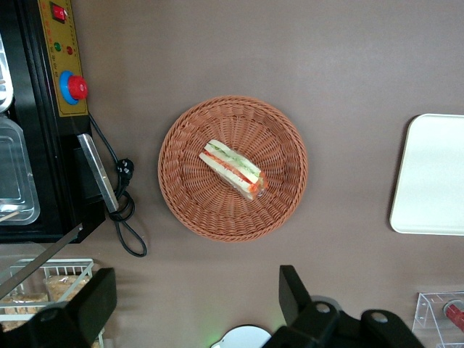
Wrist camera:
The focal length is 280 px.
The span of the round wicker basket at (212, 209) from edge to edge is twenty-nine centimetres.
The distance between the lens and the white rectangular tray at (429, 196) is sixty-two centimetres.
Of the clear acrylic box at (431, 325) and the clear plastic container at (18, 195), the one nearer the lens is the clear plastic container.
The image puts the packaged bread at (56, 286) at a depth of sixty-five centimetres.
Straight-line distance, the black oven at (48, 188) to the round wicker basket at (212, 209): thirty centimetres.
